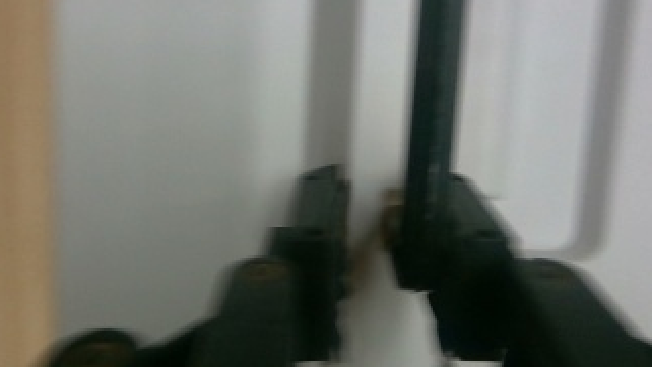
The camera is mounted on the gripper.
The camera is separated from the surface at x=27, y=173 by 25.1 cm.
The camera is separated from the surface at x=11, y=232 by 25.3 cm.
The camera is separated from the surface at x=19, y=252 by 25.5 cm.
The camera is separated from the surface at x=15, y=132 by 24.8 cm.
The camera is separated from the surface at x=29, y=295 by 25.7 cm.
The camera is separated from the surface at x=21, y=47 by 24.4 cm.
